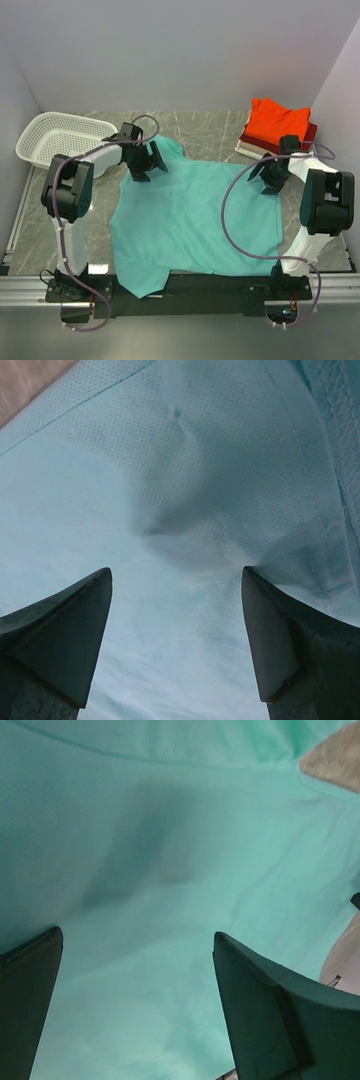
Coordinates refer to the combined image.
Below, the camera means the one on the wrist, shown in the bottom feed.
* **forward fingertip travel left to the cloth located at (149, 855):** 3.6cm
